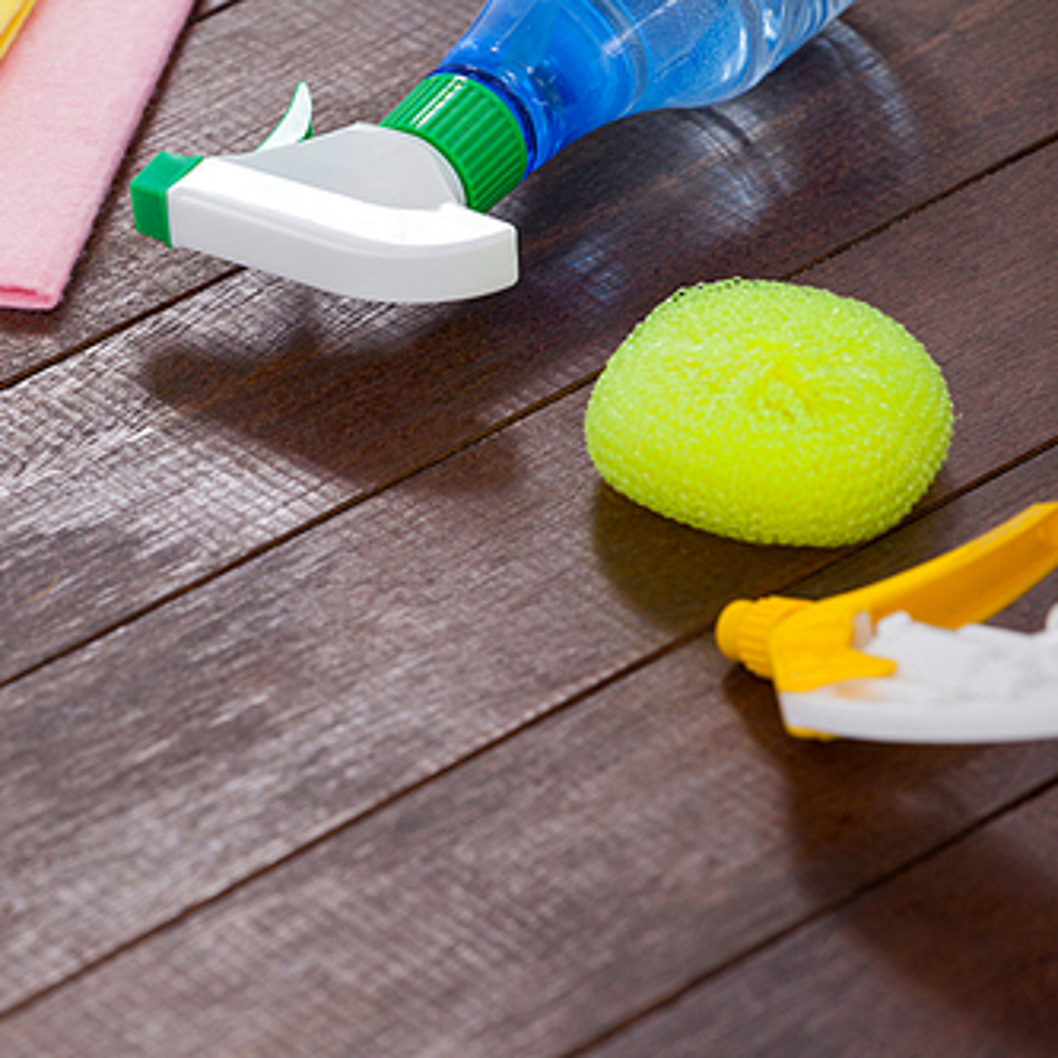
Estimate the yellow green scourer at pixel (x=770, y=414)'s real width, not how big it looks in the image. 3.1 in
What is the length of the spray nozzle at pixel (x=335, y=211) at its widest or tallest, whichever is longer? 3.7 in
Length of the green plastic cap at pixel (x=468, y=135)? 1.4 in
